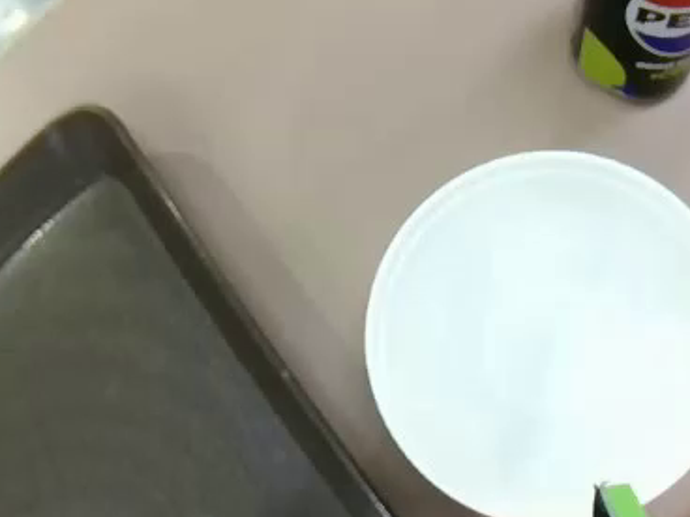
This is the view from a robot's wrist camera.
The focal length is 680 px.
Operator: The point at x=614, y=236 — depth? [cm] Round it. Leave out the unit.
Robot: 19
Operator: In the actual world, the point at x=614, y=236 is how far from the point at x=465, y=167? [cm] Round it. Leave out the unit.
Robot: 8
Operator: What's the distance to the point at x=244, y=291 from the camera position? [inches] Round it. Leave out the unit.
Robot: 10
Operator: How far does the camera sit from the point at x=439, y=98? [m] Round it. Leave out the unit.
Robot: 0.26
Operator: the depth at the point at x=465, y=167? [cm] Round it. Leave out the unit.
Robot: 26
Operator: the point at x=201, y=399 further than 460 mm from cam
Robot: no
